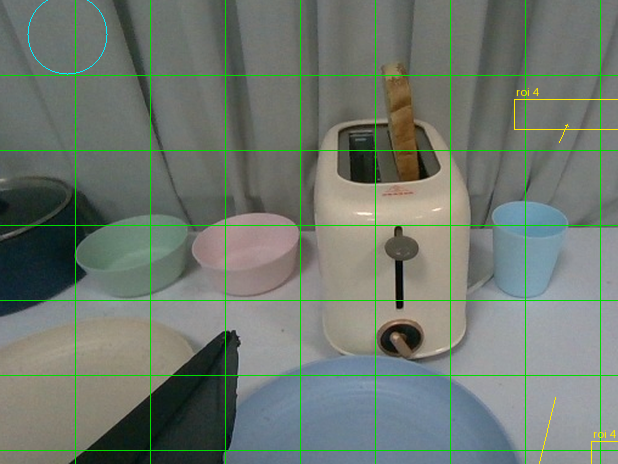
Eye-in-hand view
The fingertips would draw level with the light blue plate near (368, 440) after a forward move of 16.3 cm.
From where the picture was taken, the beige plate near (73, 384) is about 42.8 cm away.
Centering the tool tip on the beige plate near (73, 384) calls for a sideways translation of 28.0 cm to the left.
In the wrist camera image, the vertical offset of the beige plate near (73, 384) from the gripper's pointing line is 26.7 cm down.
